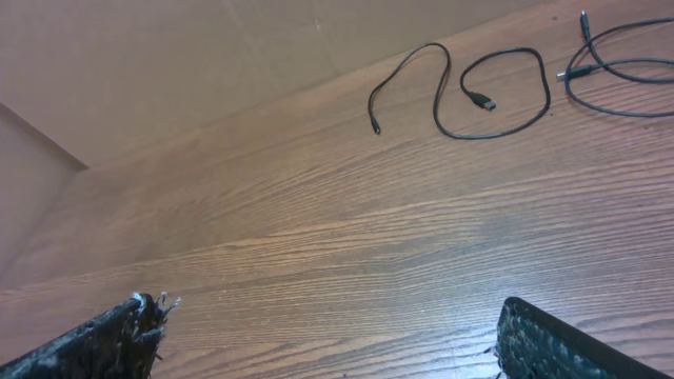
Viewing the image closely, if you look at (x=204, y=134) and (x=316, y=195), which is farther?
(x=204, y=134)

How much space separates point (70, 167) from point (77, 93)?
327 mm

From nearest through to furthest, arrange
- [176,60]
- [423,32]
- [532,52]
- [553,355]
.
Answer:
[553,355] < [532,52] < [423,32] < [176,60]

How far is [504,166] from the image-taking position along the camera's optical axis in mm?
428

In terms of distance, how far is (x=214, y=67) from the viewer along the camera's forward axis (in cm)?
73.6

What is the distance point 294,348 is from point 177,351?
187mm

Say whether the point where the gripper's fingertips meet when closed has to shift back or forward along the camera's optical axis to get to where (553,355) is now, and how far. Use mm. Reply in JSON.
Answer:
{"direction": "back", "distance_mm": 21}

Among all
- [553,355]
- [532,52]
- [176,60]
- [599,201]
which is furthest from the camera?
[176,60]

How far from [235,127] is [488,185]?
1.849 ft

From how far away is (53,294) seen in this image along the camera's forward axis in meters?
0.684

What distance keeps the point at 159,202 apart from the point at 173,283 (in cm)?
23.6

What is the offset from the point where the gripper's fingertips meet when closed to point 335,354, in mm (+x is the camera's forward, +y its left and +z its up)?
(282, -1, -149)

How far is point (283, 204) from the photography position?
557 millimetres

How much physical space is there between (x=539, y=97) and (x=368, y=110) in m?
0.266

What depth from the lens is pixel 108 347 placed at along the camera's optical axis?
0.236 ft

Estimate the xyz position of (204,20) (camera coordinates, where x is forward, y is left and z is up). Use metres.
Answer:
(0.661, 0.252, 0.325)

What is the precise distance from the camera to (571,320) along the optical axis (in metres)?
0.305

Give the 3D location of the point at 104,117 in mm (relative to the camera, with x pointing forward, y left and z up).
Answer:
(862, 583, 179)

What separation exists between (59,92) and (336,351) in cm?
89.1

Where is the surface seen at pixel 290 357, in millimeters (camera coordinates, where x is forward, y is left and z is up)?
(395, 51, -197)

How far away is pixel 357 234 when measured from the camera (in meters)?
0.461

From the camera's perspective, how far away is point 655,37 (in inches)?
17.77

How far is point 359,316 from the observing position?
39.0 cm

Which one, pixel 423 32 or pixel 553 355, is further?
pixel 423 32

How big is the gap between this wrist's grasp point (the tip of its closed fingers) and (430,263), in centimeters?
32.2

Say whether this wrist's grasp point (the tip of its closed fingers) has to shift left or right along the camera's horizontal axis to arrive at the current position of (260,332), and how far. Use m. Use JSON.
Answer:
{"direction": "left", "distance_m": 0.093}

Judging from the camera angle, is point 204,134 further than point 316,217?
Yes
